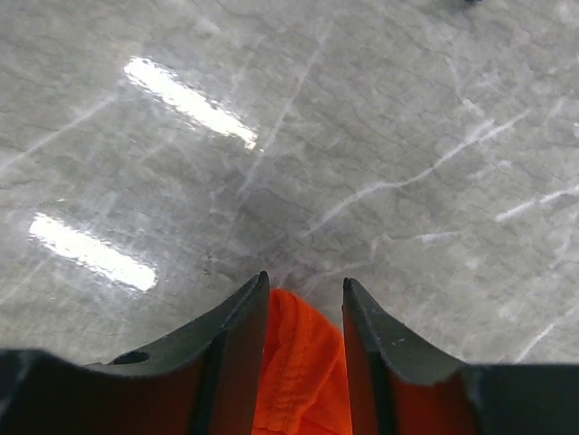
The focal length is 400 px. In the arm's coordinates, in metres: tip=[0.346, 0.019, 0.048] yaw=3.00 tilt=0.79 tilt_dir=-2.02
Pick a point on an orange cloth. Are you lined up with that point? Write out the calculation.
Orange cloth: at (303, 425)
Where the gripper would land if lowered straight down: (285, 265)
Offset right in the image ≈ 0.005 m
Offset up in the image ≈ -0.069 m
Image right, in the arm's axes = (cos(yaw), sin(yaw)) = (cos(3.00), sin(3.00)) = (-0.990, 0.141)
Image up, in the arm's axes = (-sin(yaw), cos(yaw)) = (-0.141, -0.990)
Move = offset right × image right + offset up × image up = 0.005 × (-0.990, 0.141) + (-0.069) × (-0.141, -0.990) = (0.005, 0.069) m
New position = tip + move = (0.346, 0.019) + (0.005, 0.069) = (0.351, 0.088) m
Distance to move = √(0.005² + 0.069²) = 0.069 m
Lined up (within 0.02 m)? 0.069 ≥ 0.02, so no
